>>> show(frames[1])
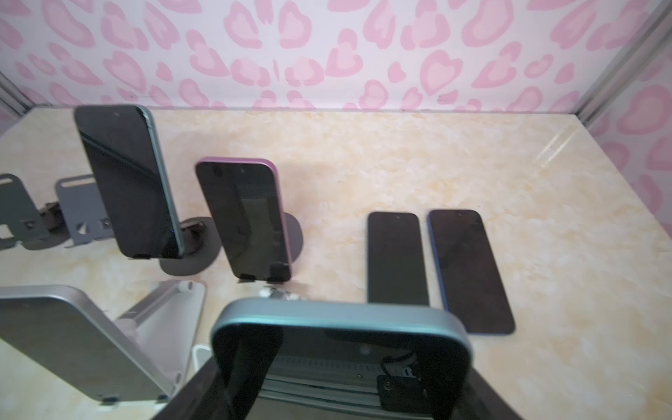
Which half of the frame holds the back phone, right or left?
right
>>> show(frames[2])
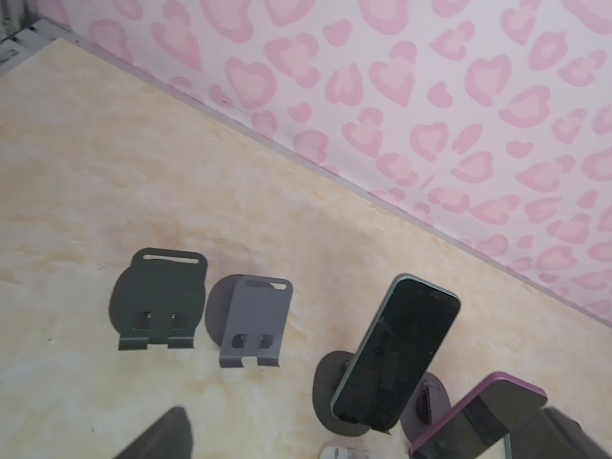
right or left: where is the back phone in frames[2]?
right
